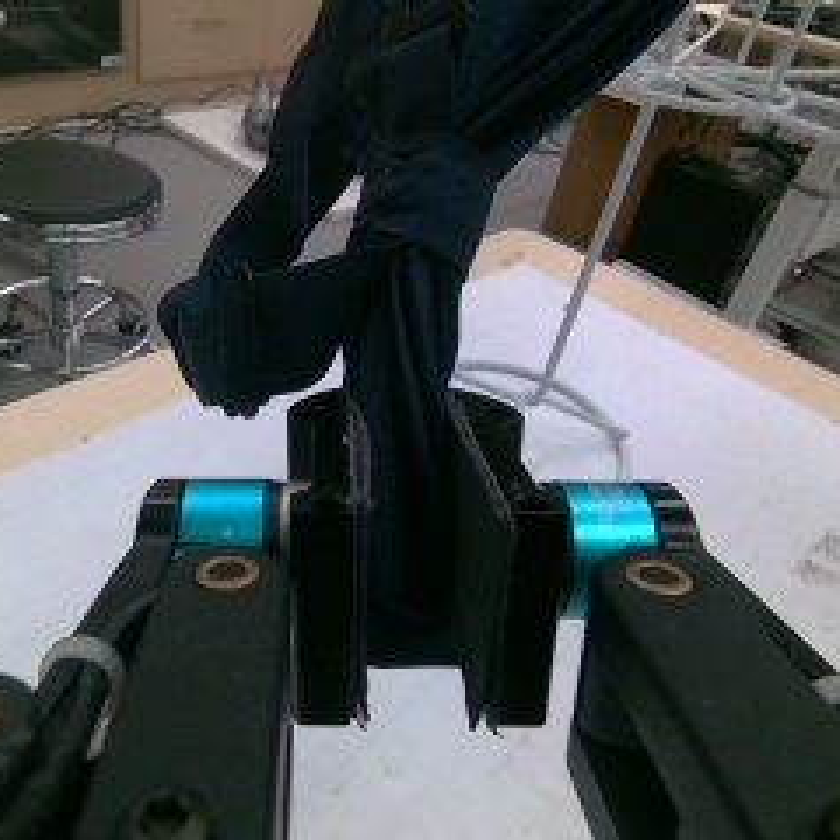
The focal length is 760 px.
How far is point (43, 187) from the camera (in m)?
1.141
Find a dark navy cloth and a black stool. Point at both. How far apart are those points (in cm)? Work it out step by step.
Dark navy cloth: at (432, 89), depth ≈ 8.8 cm
Black stool: at (61, 194), depth ≈ 113.6 cm
Difference across the image ≈ 50.8 cm
Depth difference = 113.6 − 8.8 = 104.8 cm
Total distance = √(difference across the image² + depth difference²) = √(50.8² + 104.8²) = 116.5 cm
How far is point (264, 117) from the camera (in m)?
2.601
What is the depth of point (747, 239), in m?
2.043
